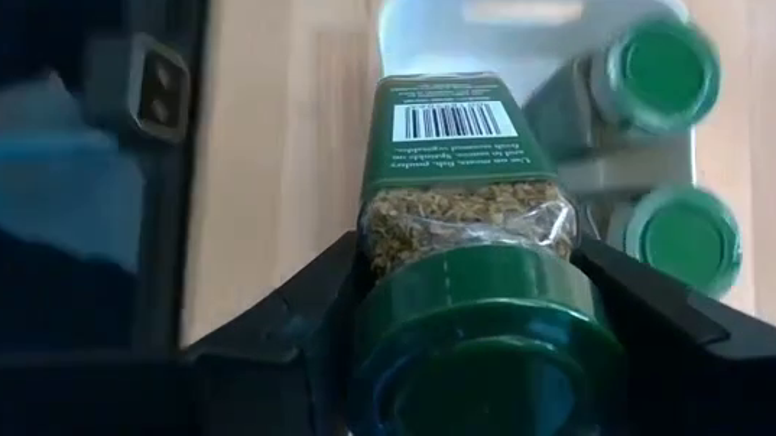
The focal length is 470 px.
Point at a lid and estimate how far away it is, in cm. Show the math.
Pixel: (684, 234)
Edges: (636, 207), (740, 260)
Size in the image = sqrt((740 - 636)^2 + (260 - 207)^2) = 117 px
Actual size: about 4.1 cm
Distance from the camera = focal length * actual size / size in the image = 470 * 4.1 / 117 = 16.5 cm
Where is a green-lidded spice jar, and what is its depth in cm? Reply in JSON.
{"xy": [487, 354], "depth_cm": 6.4}
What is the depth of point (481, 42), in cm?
25.5
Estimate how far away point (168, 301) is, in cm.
25.6
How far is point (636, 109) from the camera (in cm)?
16.4
